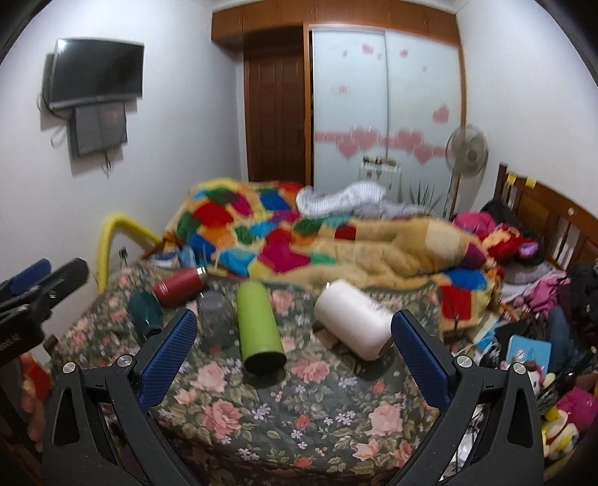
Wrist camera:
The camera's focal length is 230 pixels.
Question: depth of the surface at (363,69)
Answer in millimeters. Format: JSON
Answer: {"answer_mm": 1585}

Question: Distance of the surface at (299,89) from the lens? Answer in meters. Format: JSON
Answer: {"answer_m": 2.316}

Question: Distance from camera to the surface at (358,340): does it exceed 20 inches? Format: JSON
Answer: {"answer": false}

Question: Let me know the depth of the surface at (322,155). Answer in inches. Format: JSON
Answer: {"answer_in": 83.0}

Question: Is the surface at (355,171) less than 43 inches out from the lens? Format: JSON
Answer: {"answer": false}

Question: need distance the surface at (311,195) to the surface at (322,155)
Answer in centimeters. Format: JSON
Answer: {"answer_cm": 113.8}

